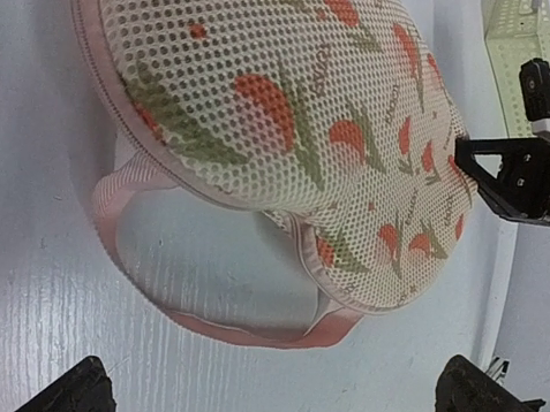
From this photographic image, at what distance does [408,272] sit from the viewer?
0.240 m

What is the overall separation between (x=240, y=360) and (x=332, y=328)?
7.8 cm

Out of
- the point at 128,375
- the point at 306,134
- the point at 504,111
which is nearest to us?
the point at 306,134

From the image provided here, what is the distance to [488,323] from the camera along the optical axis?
602mm

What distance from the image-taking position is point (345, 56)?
0.491 ft

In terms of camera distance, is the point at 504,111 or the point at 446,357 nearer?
the point at 446,357

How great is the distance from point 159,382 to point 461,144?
26.1cm

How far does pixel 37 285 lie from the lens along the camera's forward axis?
0.133 m

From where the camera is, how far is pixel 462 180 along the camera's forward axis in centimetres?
28.3

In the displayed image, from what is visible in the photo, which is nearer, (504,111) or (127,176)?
(127,176)

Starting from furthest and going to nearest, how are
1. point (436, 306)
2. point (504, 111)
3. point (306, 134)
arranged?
point (504, 111), point (436, 306), point (306, 134)

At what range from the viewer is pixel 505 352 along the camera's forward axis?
693 mm

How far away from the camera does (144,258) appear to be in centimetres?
16.5

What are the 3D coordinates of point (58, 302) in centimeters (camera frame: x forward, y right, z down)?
(13.9, -8.7, 4.0)

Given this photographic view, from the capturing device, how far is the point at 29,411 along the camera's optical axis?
64 millimetres

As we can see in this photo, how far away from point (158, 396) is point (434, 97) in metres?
0.227

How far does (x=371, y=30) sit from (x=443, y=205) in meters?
0.147

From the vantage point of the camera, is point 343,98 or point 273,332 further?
point 273,332

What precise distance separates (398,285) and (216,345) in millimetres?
117

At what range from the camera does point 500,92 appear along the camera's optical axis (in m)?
0.501

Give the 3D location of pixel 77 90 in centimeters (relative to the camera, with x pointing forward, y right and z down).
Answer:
(13.5, -7.7, -4.4)

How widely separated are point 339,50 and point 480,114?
39.0 cm

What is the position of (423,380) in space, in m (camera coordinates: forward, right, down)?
(0.415, 0.175, 0.209)
